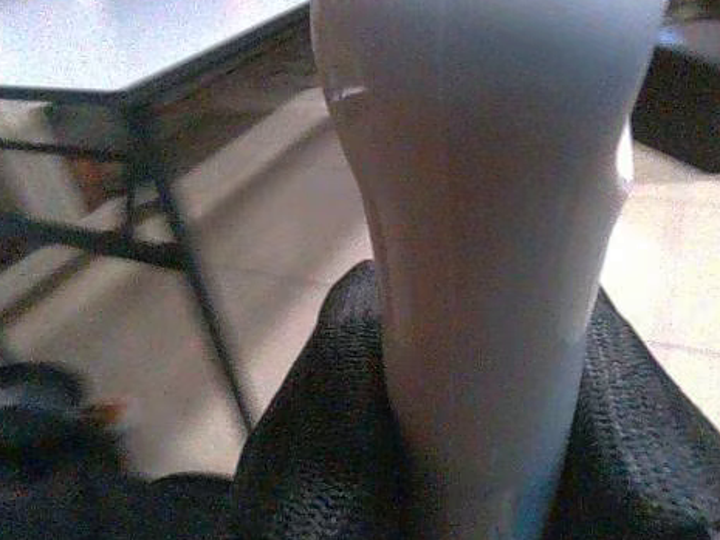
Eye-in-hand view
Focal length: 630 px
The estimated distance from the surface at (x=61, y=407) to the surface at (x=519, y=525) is 98.5cm.
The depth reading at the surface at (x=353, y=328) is 6.8cm.
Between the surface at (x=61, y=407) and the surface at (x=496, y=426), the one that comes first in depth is the surface at (x=496, y=426).
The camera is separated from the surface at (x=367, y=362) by 6.7cm.
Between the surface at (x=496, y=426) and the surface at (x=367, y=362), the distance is 1.5cm.
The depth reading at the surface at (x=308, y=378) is 6.6cm.
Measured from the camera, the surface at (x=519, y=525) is 6.2cm away.
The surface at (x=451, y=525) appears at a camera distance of 6.5cm.
